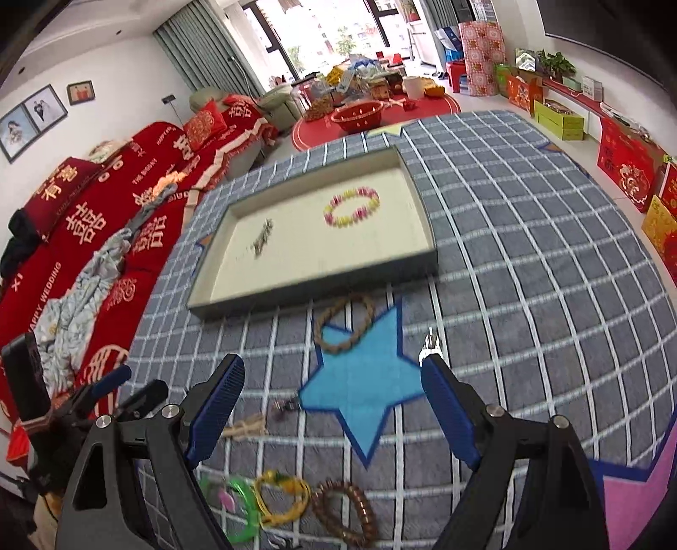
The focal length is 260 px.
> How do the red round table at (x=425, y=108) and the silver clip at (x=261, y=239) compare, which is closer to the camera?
silver clip
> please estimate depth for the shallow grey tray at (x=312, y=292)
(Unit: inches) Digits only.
9.7
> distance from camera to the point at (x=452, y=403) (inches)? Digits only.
3.0
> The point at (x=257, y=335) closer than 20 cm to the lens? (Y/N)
N.
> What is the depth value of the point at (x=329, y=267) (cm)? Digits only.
27.5
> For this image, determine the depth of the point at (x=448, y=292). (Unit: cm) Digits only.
20.9
